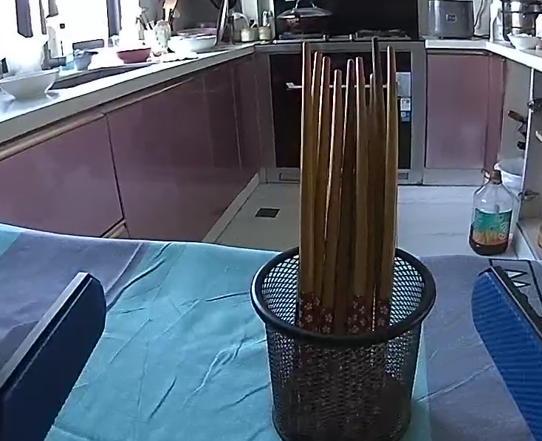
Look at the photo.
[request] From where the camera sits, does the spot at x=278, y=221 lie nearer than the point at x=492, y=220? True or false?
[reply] false
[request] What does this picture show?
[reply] It shows a kitchen seen from between two blue gripper fingers, with a holder of utensils standing on a cloth-covered table.
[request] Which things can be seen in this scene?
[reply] In view are chopsticks in a black mesh holder, a tablecloth, cabinets, countertops, bowls, a stove area, a bottle on the floor and two blue gripper fingers.
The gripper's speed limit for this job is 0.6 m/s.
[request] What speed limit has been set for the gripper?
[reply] The gripper's speed limit is 0.6 m/s.
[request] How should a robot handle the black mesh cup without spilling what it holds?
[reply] Grip it gently around the sides and keep it upright while moving it slowly.
